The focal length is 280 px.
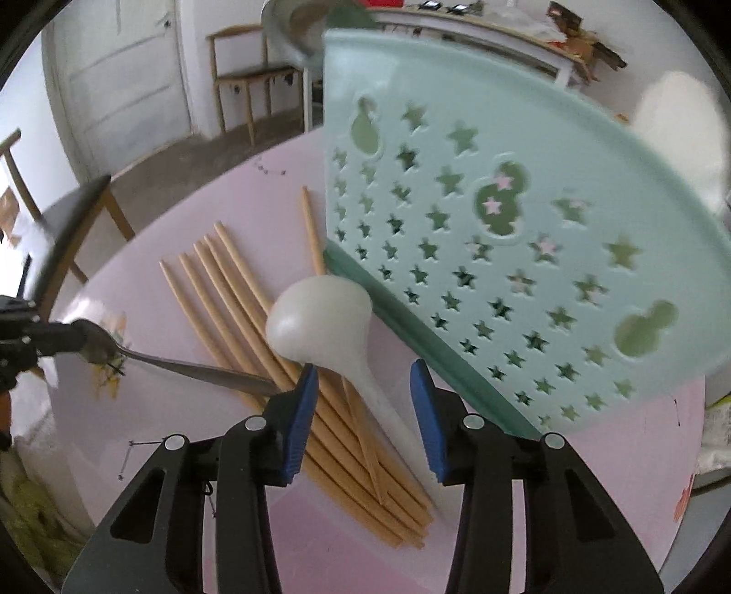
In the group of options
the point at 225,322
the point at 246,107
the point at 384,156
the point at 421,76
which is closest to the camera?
the point at 421,76

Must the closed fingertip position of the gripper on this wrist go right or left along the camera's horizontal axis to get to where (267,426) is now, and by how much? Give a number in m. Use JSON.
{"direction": "left", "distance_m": 0.028}

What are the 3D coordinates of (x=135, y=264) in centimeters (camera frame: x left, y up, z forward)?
(19.6, 3.4, 18.5)

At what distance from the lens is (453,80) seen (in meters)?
0.060

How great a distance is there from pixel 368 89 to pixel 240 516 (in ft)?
0.450

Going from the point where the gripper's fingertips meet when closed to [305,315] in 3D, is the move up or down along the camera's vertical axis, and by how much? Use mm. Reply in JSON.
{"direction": "up", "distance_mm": 31}

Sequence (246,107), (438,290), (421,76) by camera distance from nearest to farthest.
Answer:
(421,76) < (438,290) < (246,107)

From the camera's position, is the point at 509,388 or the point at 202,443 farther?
the point at 509,388

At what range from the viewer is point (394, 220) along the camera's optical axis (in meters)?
0.122

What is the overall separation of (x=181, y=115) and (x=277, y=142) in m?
0.805

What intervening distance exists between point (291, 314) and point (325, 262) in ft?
0.215

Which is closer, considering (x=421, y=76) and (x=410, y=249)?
(x=421, y=76)

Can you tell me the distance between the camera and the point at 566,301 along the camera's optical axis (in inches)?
2.95

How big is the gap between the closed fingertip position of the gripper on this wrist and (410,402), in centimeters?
3.3

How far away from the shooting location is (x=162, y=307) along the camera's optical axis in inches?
6.47

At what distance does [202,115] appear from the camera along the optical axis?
1220 mm

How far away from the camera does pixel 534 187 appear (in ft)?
0.210

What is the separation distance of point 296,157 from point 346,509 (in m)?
0.320

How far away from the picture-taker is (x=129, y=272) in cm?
18.0

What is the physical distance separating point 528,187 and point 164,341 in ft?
0.673

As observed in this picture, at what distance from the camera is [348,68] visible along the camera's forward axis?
0.084 meters

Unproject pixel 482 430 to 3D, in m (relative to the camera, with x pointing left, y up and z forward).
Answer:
(-0.035, -0.037, 0.071)

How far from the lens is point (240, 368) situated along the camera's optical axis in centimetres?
14.7

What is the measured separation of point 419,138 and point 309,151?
0.818ft

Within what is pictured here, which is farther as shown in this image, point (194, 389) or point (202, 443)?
point (194, 389)

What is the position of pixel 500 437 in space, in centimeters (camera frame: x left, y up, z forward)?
(-4.0, -3.8, 6.7)

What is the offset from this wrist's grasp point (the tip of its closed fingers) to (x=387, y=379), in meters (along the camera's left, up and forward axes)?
(-0.013, -0.004, 0.020)
